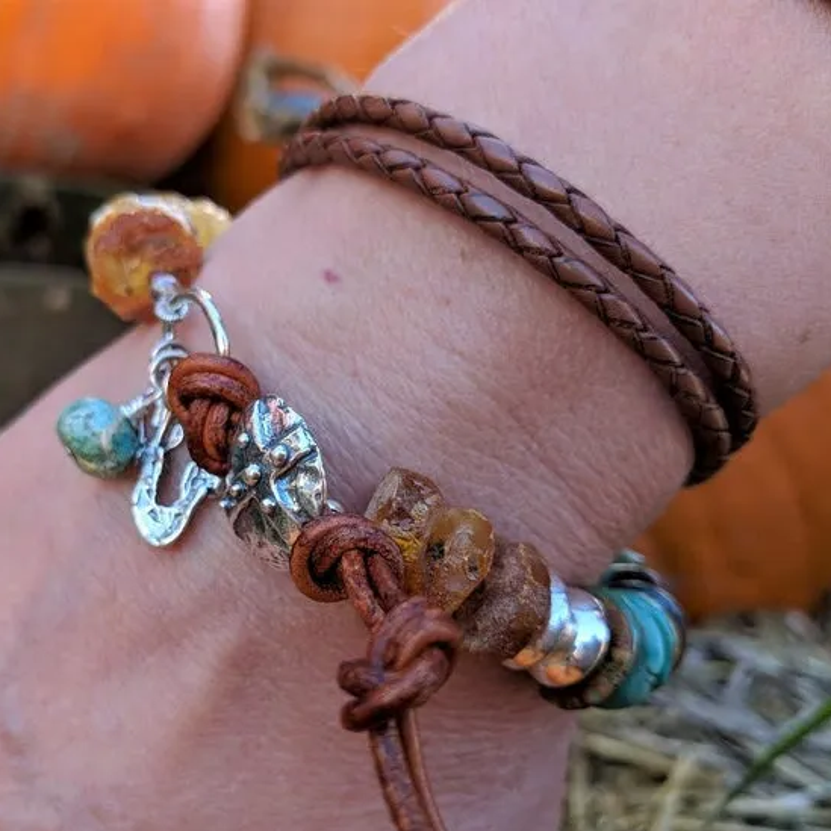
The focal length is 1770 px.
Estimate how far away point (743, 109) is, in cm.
18.7
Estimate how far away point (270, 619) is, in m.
0.198
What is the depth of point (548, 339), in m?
0.191
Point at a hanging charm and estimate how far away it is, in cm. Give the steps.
Location: (149, 426)
Edge pixels: (143, 538), (173, 277)
Size in the image = √((173 − 143)² + (538 − 277)²) = 263 px
Real size ≈ 3.0 cm
Depth = focal length × real size / size in the image = 1770 × 3.0 / 263 = 20.2 cm
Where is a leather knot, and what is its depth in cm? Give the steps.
Location: (400, 665)
Edge pixels: (345, 727), (445, 613)
Size in the image = √((445 − 345)² + (727 − 613)²) = 152 px
Real size ≈ 1.3 cm
Depth = focal length × real size / size in the image = 1770 × 1.3 / 152 = 15.1 cm
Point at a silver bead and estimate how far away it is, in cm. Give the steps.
Location: (274, 480)
Edge pixels: (271, 563), (277, 397)
Size in the image = √((277 − 271)² + (563 − 397)²) = 166 px
Real size ≈ 1.7 cm
Depth = focal length × real size / size in the image = 1770 × 1.7 / 166 = 18.1 cm
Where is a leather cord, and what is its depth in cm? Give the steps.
Location: (569, 217)
Edge pixels: (347, 94), (756, 403)
Size in the image = √((756 − 347)² + (403 − 94)²) = 513 px
Real size ≈ 5.4 cm
Depth = focal length × real size / size in the image = 1770 × 5.4 / 513 = 18.6 cm
